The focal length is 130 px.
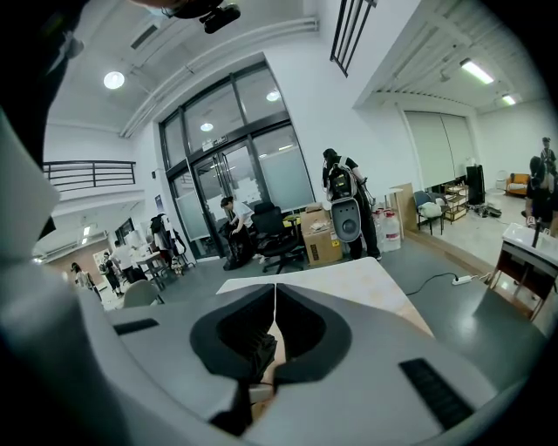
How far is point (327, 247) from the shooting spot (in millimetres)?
1527

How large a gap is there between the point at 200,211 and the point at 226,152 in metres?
1.408

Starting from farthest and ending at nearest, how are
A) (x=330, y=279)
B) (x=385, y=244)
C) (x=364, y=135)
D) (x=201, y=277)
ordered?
(x=201, y=277) → (x=364, y=135) → (x=385, y=244) → (x=330, y=279)

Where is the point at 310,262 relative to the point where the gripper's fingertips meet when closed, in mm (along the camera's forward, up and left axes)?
(1502, -511, -418)

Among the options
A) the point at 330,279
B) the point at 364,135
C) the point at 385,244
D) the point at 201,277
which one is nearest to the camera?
the point at 330,279

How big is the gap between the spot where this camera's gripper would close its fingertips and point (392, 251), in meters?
1.902

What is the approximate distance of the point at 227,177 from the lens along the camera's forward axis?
2406mm

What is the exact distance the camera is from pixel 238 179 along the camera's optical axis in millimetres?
2401

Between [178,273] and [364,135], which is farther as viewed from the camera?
[178,273]

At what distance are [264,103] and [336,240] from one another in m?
2.692

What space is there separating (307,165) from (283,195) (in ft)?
2.263

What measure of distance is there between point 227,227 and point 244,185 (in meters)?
0.880

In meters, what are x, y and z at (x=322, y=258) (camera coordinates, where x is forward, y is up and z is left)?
(1.571, -0.500, -0.547)

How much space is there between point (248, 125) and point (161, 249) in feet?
10.297

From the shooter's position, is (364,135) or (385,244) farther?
(364,135)

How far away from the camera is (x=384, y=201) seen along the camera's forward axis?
1657 millimetres

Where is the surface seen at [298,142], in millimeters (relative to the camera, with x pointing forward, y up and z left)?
(2046, 1309, -339)

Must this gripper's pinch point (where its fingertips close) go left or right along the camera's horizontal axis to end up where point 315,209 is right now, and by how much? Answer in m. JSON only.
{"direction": "right", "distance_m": 0.539}

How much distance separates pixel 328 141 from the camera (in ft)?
5.908

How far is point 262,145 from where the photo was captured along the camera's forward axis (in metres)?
2.210

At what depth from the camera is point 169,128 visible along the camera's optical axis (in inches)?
94.41

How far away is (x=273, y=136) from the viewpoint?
2.142 metres

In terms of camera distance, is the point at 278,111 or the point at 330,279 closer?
the point at 330,279

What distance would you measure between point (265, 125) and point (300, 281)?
2.487 m

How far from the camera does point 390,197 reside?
1590 millimetres

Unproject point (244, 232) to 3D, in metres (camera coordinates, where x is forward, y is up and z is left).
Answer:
(2.165, -0.226, 0.578)

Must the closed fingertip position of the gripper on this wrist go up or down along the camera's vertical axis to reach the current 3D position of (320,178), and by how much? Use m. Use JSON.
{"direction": "up", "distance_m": 0.696}
